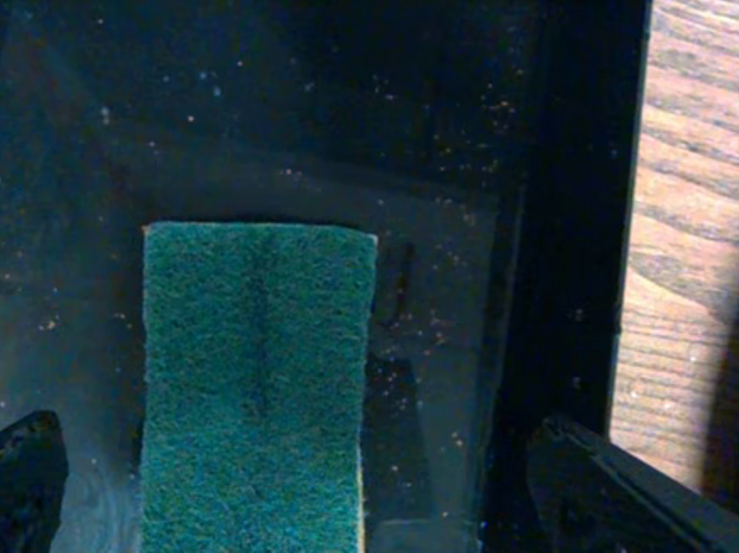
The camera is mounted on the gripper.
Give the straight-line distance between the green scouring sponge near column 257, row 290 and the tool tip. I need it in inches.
About 2.0 inches
